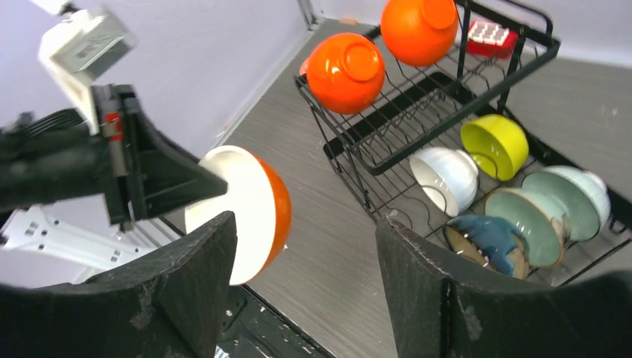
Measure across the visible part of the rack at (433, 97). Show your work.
Real span ≈ 39.6 cm
Opposite edges: (342, 180), (559, 44)
Apparent span = sqrt((559 - 342)^2 + (180 - 44)^2) = 256 px
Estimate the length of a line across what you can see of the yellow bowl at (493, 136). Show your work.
Real span ≈ 9.8 cm
Opposite edges: (477, 118), (518, 170)
Apparent span = sqrt((518 - 477)^2 + (170 - 118)^2) = 66 px
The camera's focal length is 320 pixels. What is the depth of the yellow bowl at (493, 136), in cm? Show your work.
Distance = focal length * real span / apparent span = 320 * 9.8 / 66 = 47.5 cm
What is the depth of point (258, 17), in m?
0.857
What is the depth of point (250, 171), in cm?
29.1
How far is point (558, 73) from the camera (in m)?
0.619
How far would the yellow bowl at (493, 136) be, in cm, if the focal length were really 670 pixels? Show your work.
Distance = focal length * real span / apparent span = 670 * 9.8 / 66 = 99.5 cm
